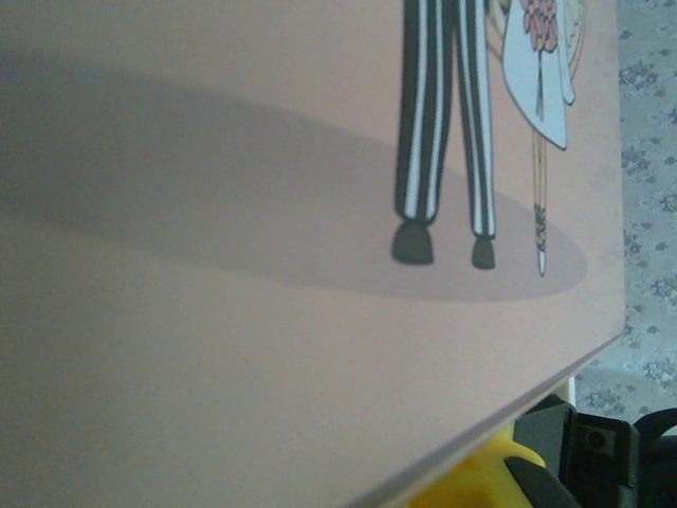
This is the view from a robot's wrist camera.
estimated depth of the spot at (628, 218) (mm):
579
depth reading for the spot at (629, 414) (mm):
589
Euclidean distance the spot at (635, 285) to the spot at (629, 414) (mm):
186
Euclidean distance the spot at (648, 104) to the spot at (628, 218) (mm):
157
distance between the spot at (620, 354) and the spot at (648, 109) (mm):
344
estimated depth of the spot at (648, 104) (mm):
563
